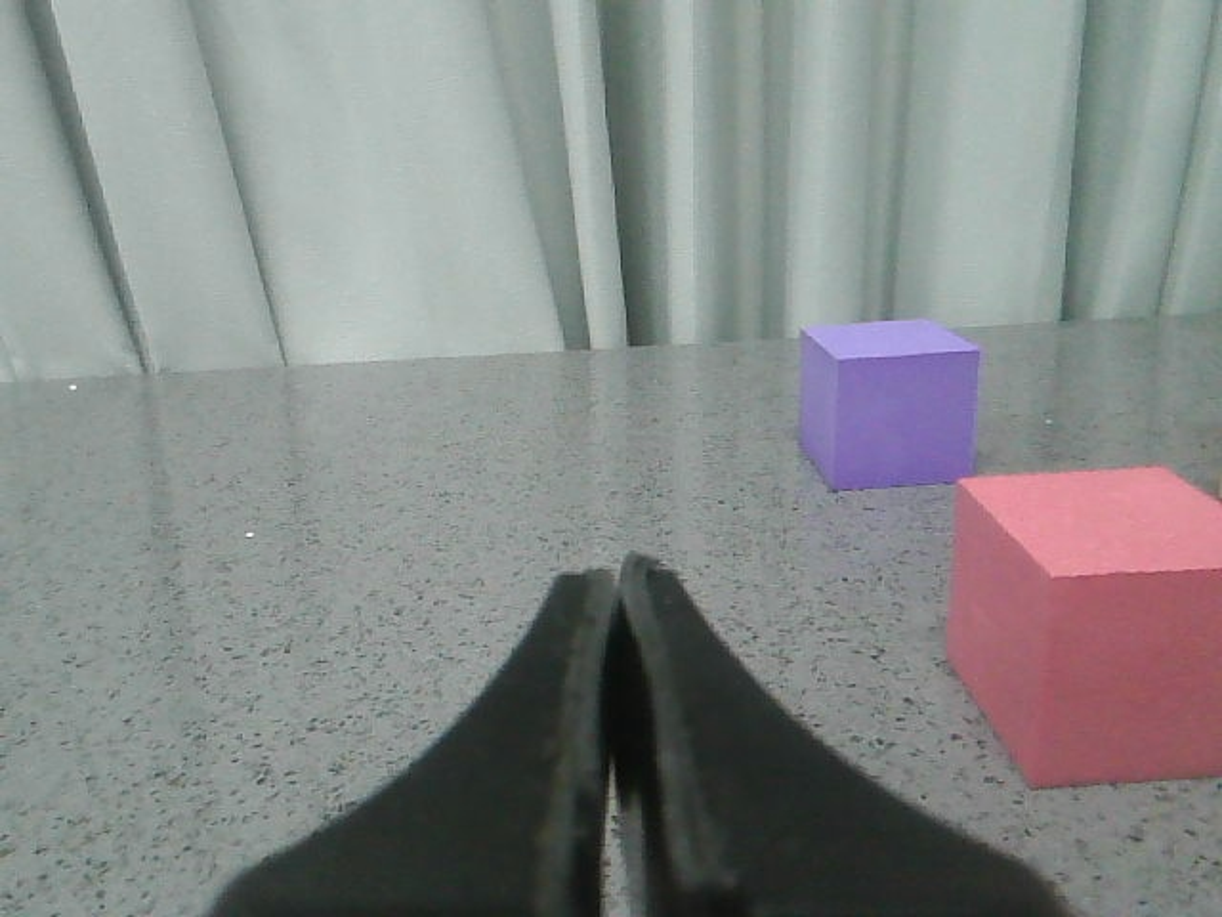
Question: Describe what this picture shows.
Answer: A dark gripper points across a speckled grey surface with a purple cube and a pinkish-red cube on the right, in front of a pale curtain.

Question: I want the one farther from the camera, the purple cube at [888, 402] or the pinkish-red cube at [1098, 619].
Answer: The purple cube

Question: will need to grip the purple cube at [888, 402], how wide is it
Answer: 81 mm

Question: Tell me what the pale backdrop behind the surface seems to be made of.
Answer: Draped fabric

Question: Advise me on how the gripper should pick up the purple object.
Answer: Close the fingers on two opposite side faces and lift it straight up with a gentle, even grip.

